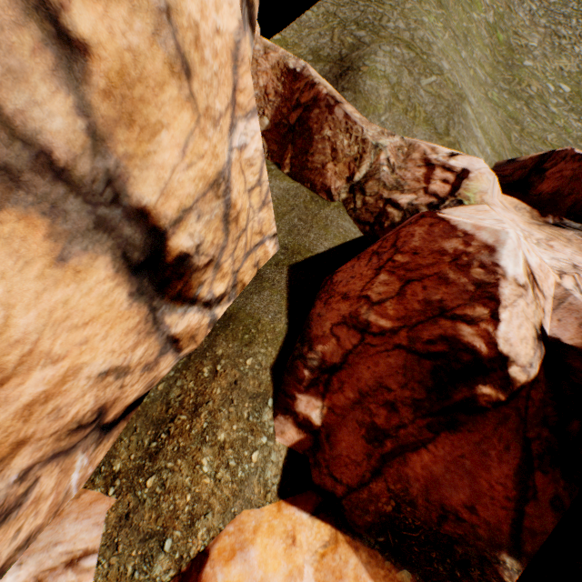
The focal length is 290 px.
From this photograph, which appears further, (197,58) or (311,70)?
(311,70)

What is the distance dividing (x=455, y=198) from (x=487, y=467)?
8343 mm

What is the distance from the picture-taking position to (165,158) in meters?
4.07

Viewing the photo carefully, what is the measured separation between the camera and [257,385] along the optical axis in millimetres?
7285

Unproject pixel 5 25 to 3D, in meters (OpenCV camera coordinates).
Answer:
(-2.09, -1.95, 2.14)

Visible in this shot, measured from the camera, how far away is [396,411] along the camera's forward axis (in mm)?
6168

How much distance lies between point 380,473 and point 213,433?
12.1 ft

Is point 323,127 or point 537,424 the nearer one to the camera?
point 537,424

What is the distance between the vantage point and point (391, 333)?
21.7 ft

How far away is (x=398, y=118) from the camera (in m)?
13.6

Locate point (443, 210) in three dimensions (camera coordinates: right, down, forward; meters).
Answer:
(4.92, -2.60, 9.40)

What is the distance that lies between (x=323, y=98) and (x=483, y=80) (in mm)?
16134

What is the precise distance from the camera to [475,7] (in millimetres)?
23344

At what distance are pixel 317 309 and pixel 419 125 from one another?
1127 cm

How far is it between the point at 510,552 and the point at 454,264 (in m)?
5.25

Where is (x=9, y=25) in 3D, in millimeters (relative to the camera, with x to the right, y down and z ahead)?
(-2085, -1964, 2156)

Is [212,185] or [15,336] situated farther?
[212,185]

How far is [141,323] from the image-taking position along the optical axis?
533cm

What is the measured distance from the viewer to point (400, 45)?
1534cm

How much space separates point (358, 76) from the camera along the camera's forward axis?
13914mm

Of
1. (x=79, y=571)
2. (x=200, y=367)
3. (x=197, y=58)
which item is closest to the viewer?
(x=197, y=58)

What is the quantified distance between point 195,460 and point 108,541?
195 centimetres

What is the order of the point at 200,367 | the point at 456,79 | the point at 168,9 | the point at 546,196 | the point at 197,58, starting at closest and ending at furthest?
the point at 168,9
the point at 197,58
the point at 200,367
the point at 546,196
the point at 456,79
